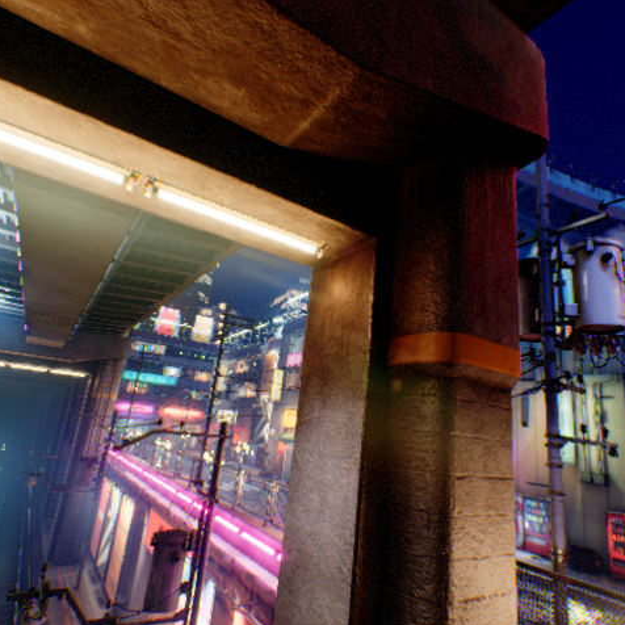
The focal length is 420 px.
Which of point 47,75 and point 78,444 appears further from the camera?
point 78,444

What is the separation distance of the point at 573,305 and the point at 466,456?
4.63 m

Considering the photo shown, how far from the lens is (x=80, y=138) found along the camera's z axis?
412 cm

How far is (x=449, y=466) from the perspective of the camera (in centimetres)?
434

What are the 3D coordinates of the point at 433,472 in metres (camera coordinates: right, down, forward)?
(1.28, 1.67, 4.34)

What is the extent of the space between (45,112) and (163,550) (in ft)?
32.5

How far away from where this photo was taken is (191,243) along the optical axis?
13588 millimetres

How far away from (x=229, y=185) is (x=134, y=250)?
1099cm

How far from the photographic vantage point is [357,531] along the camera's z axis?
14.8 ft

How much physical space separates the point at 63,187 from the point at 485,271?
25.1ft

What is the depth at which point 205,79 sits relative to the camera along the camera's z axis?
13.2ft

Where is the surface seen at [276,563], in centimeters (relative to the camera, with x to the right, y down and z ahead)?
(-93, 661, 1108)

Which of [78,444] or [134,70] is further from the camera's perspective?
[78,444]

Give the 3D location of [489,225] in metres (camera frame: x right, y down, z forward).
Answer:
(2.26, -1.11, 5.27)

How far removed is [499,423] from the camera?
16.0 ft

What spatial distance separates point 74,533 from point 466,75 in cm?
3489

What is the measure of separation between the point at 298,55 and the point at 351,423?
3.82 meters

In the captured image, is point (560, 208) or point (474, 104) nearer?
point (474, 104)

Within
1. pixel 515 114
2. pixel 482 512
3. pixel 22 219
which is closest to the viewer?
pixel 482 512

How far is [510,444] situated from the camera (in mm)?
4934

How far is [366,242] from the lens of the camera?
5.56 metres

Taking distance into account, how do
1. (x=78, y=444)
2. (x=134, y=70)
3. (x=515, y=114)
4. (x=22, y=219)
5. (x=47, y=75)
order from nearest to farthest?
(x=47, y=75)
(x=134, y=70)
(x=515, y=114)
(x=22, y=219)
(x=78, y=444)

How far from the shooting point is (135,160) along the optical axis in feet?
14.4
